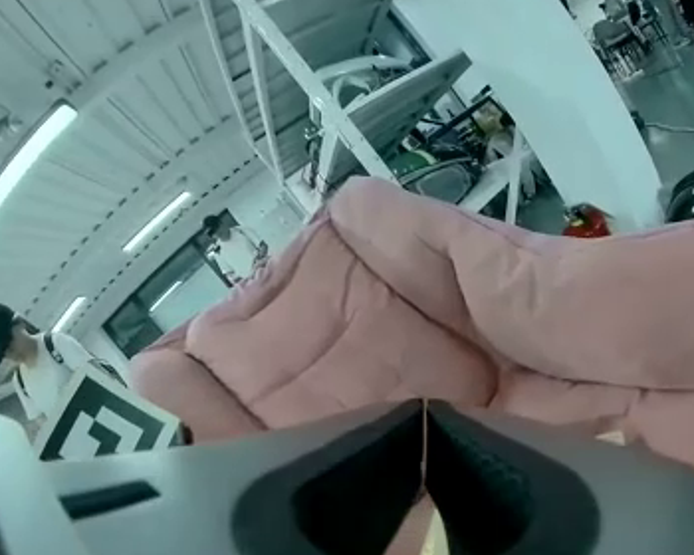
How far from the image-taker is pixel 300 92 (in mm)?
1310

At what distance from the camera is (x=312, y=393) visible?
0.534 metres

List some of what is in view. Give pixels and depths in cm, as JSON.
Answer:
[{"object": "armchair", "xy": [578, 284], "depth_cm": 26.2}]

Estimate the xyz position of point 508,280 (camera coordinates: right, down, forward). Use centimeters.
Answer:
(21.7, 0.7, 36.6)

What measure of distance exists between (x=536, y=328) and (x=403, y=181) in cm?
69.2

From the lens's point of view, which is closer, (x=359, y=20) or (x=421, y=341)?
(x=421, y=341)

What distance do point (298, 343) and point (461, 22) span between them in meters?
0.919

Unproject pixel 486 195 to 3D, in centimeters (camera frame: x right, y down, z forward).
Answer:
(44.4, -26.7, 86.8)

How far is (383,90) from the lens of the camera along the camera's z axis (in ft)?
2.316

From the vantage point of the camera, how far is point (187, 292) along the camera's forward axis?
5355 mm

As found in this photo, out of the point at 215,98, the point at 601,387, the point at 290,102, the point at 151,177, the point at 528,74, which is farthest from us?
the point at 151,177

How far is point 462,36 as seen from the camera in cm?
65.2

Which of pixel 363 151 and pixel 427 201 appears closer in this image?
pixel 427 201

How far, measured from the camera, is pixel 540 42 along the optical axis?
1.755ft

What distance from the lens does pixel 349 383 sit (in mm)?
531

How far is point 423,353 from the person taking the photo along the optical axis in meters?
0.509

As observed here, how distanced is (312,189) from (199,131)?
8.112 feet

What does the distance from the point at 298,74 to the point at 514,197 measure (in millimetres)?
707
